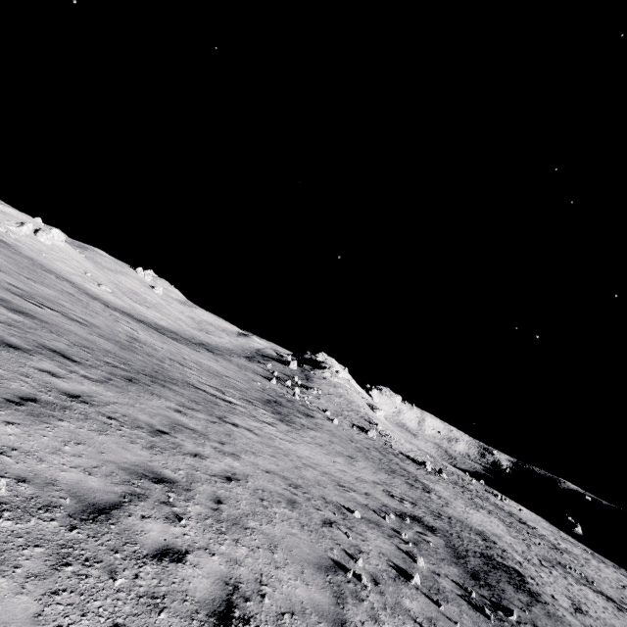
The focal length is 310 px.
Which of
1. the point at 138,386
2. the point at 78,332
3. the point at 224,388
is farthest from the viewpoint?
the point at 224,388

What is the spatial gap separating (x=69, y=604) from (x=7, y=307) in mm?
11005

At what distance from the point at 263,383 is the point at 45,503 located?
45.9m

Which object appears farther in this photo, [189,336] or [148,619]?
[189,336]

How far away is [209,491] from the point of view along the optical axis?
22.2 ft

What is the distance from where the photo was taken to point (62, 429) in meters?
5.61

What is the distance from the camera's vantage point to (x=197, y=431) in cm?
1017

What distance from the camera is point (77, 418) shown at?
634 cm

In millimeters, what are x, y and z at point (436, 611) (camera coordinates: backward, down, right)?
(-7543, 7178, 2958)

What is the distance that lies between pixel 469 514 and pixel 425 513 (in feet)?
50.4

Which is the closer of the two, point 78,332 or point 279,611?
point 279,611

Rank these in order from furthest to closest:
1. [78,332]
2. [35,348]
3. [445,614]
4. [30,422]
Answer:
1. [78,332]
2. [35,348]
3. [445,614]
4. [30,422]

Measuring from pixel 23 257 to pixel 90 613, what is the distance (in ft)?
107

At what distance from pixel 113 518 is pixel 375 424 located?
245ft

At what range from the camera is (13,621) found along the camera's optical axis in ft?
8.30

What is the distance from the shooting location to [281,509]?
26.5 ft

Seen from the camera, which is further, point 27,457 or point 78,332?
point 78,332

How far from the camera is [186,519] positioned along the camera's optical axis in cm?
532

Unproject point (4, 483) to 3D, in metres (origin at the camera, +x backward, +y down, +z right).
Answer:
(-3.71, 2.01, -3.66)

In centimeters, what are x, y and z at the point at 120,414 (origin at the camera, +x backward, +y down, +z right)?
(-780, 252, -482)

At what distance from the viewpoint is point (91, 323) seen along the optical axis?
16469 mm

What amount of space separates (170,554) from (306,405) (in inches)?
1914

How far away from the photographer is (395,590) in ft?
24.3
